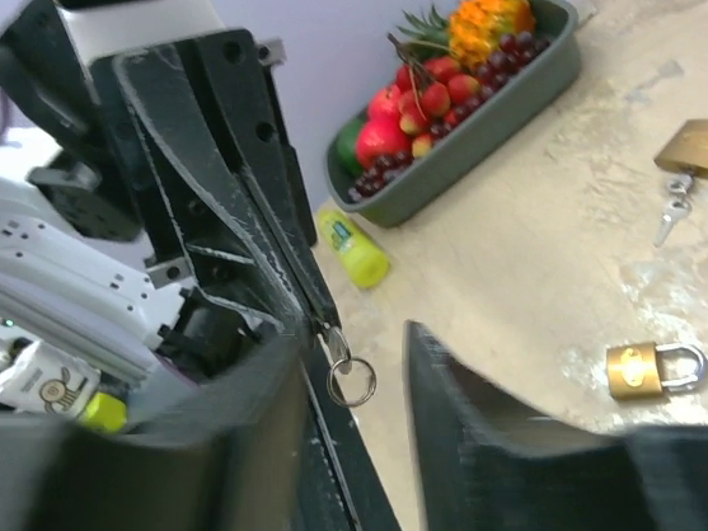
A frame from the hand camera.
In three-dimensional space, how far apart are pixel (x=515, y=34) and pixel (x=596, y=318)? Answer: Just about 36.3 centimetres.
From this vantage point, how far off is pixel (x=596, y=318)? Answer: It's about 37.9 centimetres away.
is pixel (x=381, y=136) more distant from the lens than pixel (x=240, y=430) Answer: yes
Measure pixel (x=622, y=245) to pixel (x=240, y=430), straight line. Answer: I get 40.6 centimetres.
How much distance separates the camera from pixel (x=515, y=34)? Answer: Looks like 57.3 centimetres.
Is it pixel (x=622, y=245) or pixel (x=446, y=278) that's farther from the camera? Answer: Pixel (x=446, y=278) is further away.
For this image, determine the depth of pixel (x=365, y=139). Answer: It's 67.6 centimetres away.
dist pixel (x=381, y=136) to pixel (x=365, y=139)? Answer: Roughly 2.6 centimetres in a straight line.
